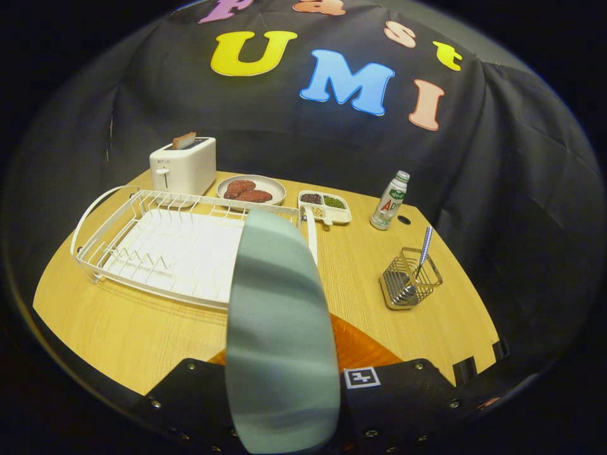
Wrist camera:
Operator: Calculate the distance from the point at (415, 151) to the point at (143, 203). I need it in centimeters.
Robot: ~103.1cm
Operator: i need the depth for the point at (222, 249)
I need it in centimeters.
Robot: That's 37.8cm.
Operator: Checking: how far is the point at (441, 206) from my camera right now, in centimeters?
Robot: The camera is 91.9cm from the point at (441, 206).
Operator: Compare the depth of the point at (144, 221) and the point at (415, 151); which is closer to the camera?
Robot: the point at (144, 221)
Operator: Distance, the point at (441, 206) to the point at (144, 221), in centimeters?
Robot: Looks like 122.7cm.
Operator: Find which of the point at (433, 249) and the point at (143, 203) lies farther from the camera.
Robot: The point at (433, 249) sits farther back.
